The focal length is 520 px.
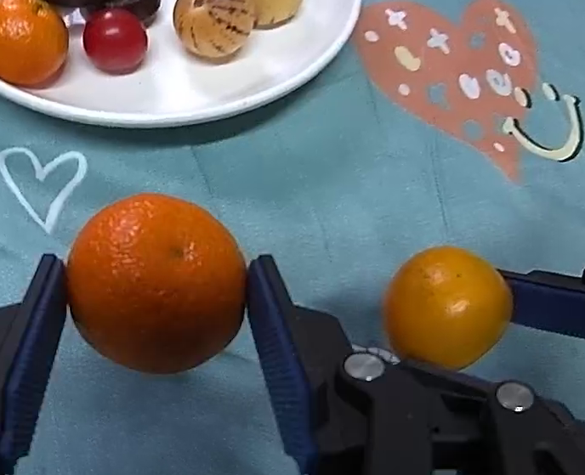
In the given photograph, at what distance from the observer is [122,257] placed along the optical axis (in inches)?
4.24

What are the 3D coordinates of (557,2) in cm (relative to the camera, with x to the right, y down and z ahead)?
(23.0, -17.2, 36.1)

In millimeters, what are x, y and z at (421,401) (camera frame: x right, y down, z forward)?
(22, 27, 81)

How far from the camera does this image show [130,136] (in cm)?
23.6

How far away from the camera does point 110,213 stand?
0.379 feet

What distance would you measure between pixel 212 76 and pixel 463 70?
0.163 meters

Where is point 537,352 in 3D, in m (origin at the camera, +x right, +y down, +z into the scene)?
(0.132, 0.065, 0.253)

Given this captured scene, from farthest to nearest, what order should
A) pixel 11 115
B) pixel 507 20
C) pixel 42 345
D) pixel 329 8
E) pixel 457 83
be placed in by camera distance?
1. pixel 507 20
2. pixel 457 83
3. pixel 329 8
4. pixel 11 115
5. pixel 42 345

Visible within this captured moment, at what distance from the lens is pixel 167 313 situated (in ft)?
0.358

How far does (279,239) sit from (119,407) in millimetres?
101

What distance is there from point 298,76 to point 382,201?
0.075m

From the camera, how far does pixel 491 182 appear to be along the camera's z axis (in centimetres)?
28.3

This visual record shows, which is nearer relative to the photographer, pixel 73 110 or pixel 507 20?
pixel 73 110

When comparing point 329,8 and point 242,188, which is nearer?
point 242,188

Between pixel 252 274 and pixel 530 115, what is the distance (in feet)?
0.873

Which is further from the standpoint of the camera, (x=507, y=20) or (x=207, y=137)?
(x=507, y=20)

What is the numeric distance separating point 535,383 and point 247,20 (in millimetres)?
237

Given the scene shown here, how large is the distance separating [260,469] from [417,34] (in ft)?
0.856

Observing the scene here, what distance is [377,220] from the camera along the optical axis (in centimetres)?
25.5

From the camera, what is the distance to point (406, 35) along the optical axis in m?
0.307

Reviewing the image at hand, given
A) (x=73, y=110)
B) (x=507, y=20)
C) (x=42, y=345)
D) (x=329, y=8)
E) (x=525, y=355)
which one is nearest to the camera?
(x=42, y=345)

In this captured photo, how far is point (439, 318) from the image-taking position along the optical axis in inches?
5.67

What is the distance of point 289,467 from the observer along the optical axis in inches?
8.05
